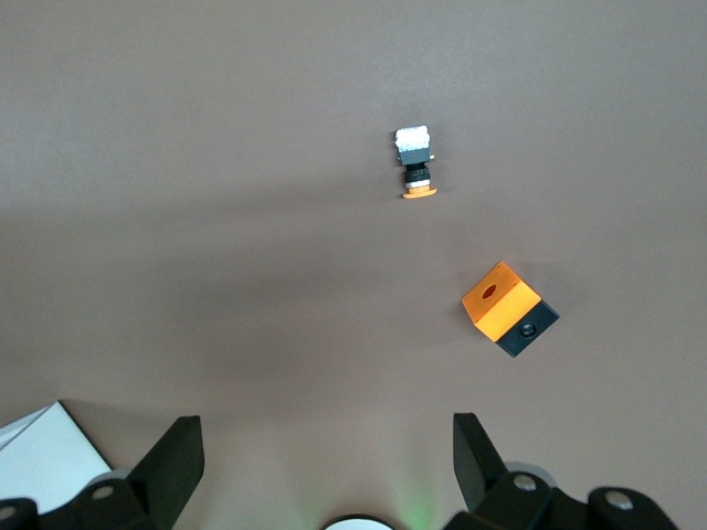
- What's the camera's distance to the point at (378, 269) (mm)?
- 539 mm
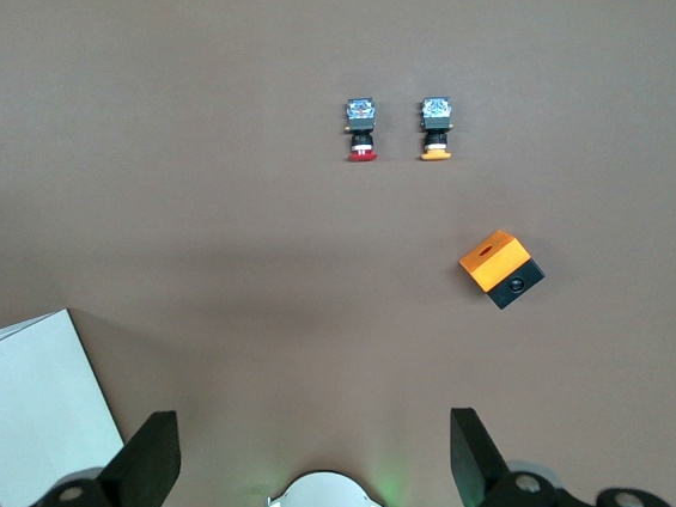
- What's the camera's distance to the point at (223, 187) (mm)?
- 652 mm
